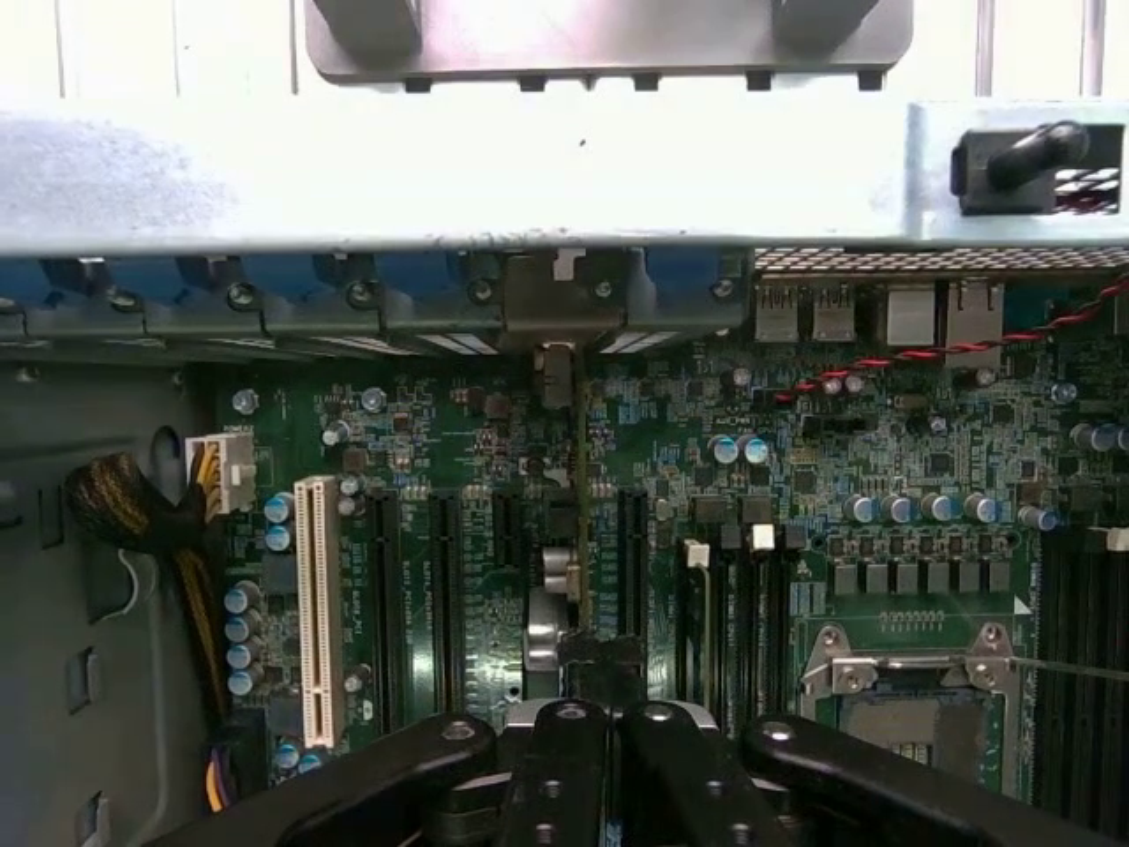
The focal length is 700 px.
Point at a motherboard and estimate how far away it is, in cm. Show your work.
Location: (821, 551)
Edge pixels: (226, 565), (1041, 565)
Apparent size = 1041 - 226 = 815 px
Physical size ≈ 27.6 cm
Depth = focal length · physical size / apparent size = 700 · 27.6 / 815 = 23.7 cm
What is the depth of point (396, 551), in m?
0.226
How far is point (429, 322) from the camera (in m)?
0.119
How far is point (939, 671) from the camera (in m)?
0.234
